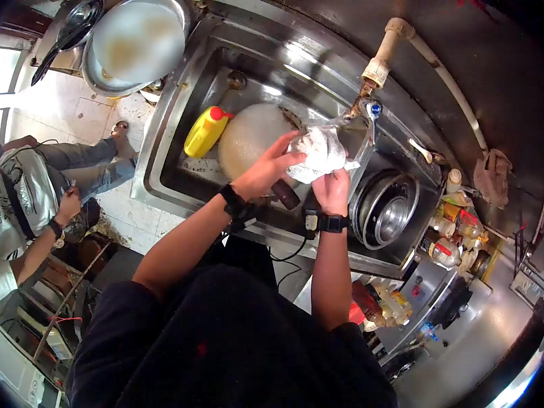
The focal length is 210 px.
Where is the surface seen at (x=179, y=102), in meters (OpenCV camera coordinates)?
(-0.227, -0.252, 0.439)

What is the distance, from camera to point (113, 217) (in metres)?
1.15

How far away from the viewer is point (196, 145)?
45.5 cm

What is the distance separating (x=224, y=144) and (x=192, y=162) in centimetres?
20.4

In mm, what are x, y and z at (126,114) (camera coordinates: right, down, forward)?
(-878, -543, 955)

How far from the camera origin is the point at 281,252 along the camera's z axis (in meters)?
0.72

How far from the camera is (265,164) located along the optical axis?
0.35 m

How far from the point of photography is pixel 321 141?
345 mm

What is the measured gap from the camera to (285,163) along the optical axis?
0.34 metres

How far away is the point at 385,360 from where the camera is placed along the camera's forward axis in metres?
1.39

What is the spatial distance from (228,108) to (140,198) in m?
0.40

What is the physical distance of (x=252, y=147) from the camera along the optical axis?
0.54 m

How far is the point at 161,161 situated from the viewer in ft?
1.59

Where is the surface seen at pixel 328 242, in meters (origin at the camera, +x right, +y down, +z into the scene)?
(0.117, 0.079, 0.415)

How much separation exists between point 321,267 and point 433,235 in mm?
636

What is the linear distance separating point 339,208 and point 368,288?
559 mm

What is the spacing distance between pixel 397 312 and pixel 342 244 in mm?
547
